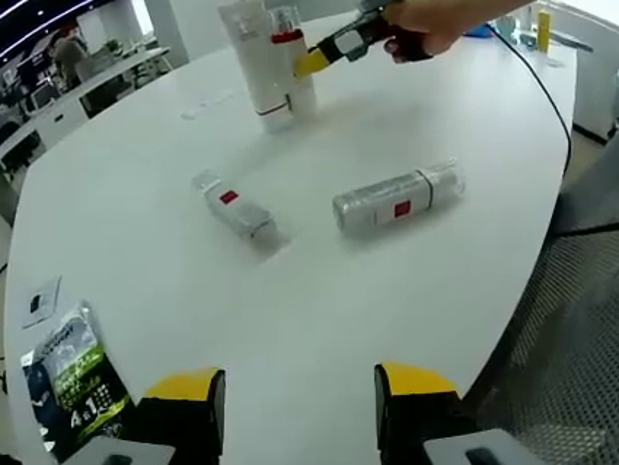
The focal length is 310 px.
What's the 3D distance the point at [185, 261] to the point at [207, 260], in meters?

The distance is about 0.023 m.

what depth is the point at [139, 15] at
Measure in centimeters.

Maybe 377.5 cm.

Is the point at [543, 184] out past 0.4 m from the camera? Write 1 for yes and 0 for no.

0

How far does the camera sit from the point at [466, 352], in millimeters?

The point at [466, 352] sits about 169 mm away.

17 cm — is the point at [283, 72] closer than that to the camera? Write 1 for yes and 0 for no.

0

